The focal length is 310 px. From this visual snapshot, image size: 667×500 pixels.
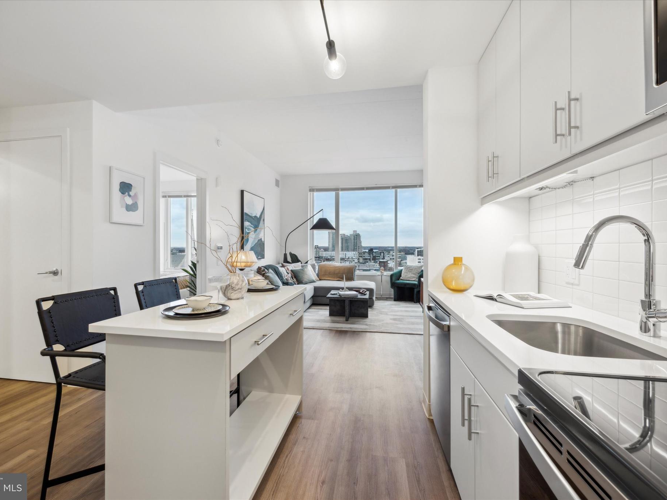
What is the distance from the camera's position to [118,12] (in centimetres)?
161

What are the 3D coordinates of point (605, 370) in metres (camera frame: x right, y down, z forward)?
(0.62, 0.28, 0.75)

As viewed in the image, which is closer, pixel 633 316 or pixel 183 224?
pixel 633 316

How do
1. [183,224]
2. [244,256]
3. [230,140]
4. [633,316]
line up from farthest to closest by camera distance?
[183,224] > [230,140] > [244,256] > [633,316]

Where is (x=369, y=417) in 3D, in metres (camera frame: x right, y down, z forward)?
(0.25, 1.17, 2.21)

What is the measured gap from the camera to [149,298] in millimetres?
1900

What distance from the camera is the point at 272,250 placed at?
6.60 meters

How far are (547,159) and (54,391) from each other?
12.3 ft

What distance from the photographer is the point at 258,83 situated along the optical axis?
2337mm

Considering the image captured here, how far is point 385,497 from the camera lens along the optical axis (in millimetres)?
1513

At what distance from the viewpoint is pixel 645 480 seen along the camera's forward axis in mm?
362

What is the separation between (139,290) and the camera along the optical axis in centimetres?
184

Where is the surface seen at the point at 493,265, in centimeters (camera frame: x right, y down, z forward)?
(107, 10, 217)

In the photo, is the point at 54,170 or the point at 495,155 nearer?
the point at 495,155

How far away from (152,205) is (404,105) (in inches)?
116

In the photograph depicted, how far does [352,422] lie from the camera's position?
2146mm

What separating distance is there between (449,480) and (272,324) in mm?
1192

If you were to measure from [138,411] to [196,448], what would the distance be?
0.28m

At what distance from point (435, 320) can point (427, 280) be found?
62 cm

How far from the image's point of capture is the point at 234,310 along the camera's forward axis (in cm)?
148

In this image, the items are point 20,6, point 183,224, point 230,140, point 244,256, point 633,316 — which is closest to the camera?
point 633,316

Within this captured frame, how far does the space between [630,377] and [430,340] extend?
1530 millimetres
